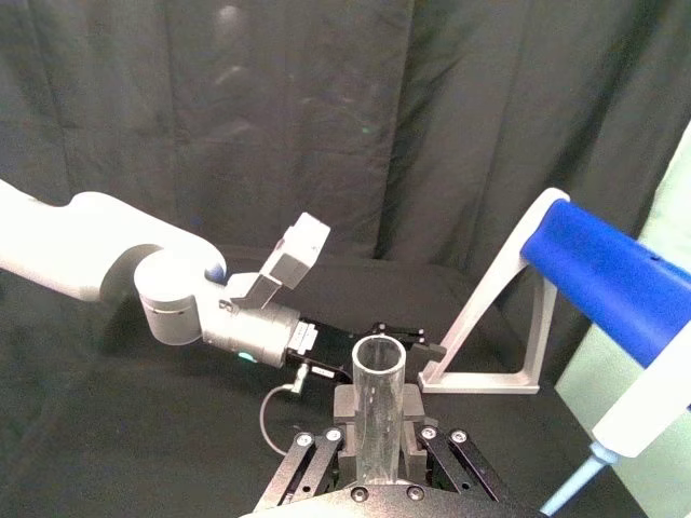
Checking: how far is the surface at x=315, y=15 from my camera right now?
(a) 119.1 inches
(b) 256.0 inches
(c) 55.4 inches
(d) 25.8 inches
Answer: (d) 25.8 inches
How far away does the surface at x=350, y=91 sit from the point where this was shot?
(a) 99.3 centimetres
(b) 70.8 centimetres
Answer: (b) 70.8 centimetres
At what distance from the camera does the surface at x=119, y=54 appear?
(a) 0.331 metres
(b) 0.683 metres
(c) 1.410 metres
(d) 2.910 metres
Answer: (b) 0.683 metres
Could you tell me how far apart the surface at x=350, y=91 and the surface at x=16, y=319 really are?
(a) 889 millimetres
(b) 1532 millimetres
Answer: (a) 889 millimetres
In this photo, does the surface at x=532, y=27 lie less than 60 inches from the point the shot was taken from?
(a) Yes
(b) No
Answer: (a) Yes
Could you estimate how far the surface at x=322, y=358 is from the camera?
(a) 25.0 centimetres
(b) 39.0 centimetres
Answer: (b) 39.0 centimetres
